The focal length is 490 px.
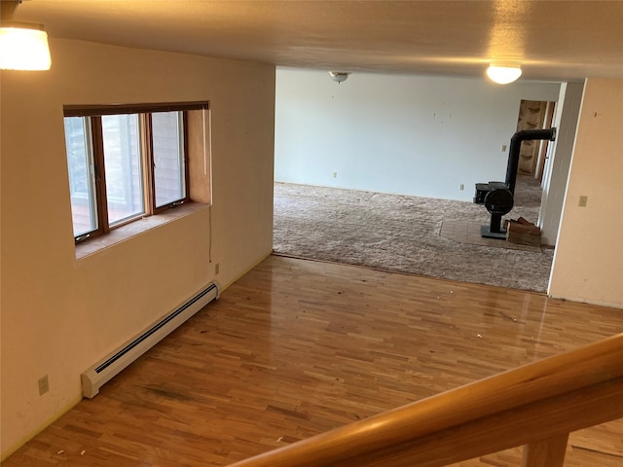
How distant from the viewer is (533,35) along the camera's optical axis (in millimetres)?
1642

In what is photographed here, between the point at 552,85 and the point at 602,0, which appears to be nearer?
the point at 602,0

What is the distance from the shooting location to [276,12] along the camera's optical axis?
137 centimetres

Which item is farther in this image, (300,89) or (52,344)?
(300,89)

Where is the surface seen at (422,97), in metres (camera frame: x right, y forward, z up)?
(2.08, 9.08, 2.54)

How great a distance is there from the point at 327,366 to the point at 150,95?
7.60 feet

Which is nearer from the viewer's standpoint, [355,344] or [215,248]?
[355,344]

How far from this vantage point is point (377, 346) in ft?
12.7

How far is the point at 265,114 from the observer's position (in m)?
5.36

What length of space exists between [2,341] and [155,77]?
6.45ft

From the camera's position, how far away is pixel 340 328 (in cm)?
415

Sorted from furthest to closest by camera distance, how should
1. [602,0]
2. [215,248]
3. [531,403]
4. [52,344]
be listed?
[215,248] > [52,344] > [602,0] > [531,403]

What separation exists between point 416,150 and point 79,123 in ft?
23.5

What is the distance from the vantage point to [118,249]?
3.29 m

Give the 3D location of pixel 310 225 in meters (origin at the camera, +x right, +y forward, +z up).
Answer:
(-0.02, 7.22, 0.12)

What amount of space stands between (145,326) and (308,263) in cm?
235

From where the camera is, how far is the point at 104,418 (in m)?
2.92

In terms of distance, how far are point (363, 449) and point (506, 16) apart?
3.85 feet

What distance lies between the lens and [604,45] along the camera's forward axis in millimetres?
1896

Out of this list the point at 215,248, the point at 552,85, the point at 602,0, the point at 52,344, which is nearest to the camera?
the point at 602,0

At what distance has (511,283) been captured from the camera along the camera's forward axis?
5215 millimetres

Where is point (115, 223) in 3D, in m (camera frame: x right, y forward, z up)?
(-1.45, 3.58, 0.08)

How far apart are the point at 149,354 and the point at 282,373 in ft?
3.36
